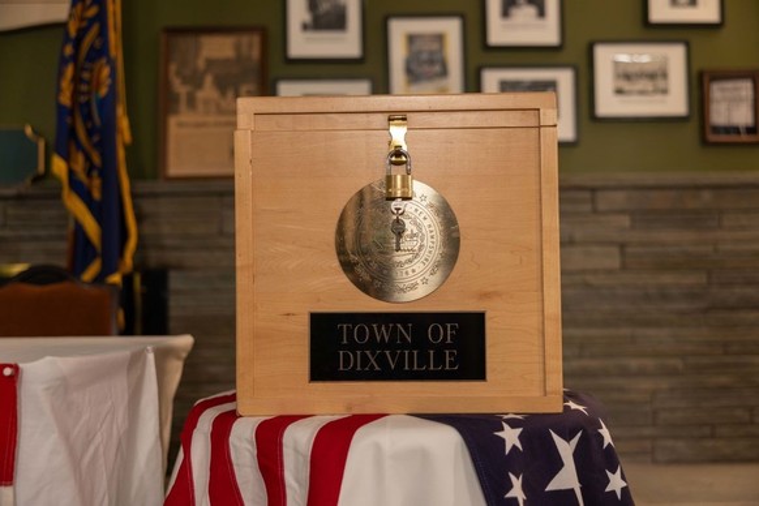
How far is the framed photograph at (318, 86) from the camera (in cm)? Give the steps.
Edge pixels: (276, 88), (372, 86)
Real size ≈ 39.0 cm
Size in the image = √((372 - 276)² + (88 - 86)²) = 96 px
Focal length ≈ 740 px
Distance from the camera = focal length · real size / size in the image = 740 · 39.0 / 96 = 300.6 cm
